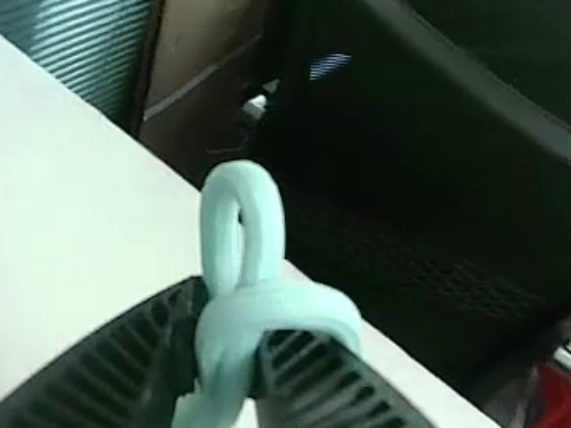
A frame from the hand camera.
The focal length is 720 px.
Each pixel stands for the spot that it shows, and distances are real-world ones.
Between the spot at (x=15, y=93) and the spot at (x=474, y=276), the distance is 19.6 inches.
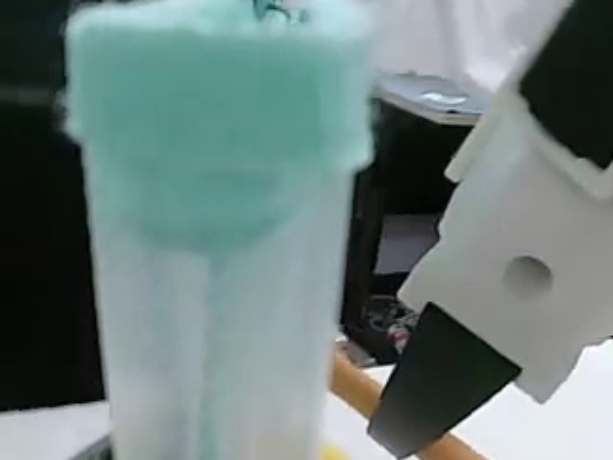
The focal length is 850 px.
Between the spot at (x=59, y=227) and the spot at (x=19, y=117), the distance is 3.3 inches.
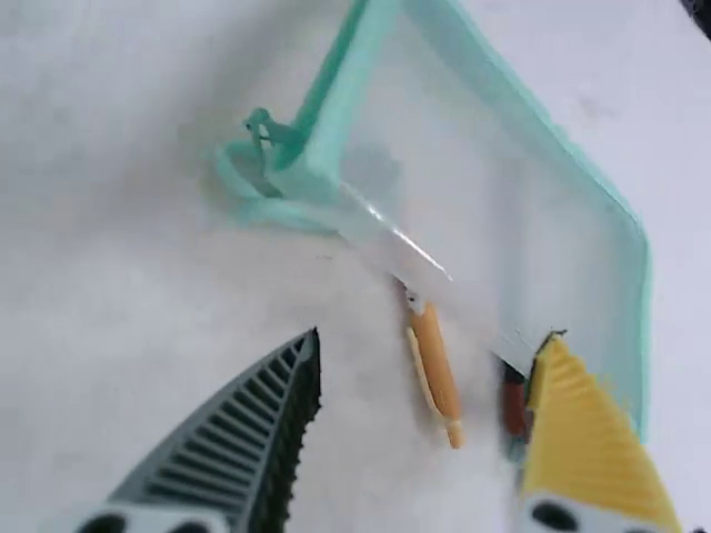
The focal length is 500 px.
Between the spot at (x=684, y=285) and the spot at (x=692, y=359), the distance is 2.0 inches.
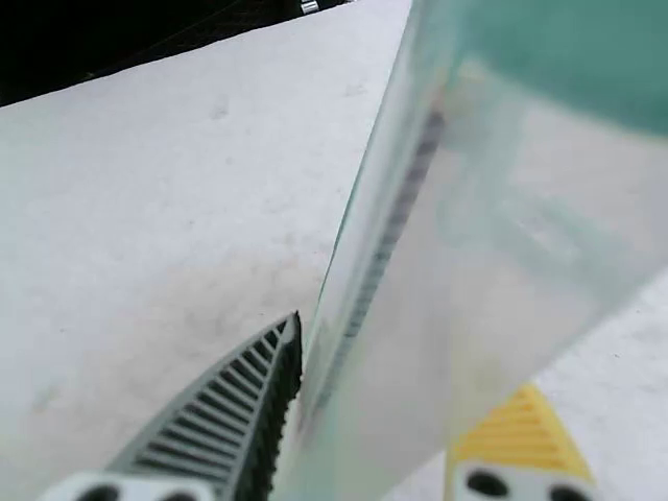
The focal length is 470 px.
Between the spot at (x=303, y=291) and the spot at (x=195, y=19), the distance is 18.7 inches.
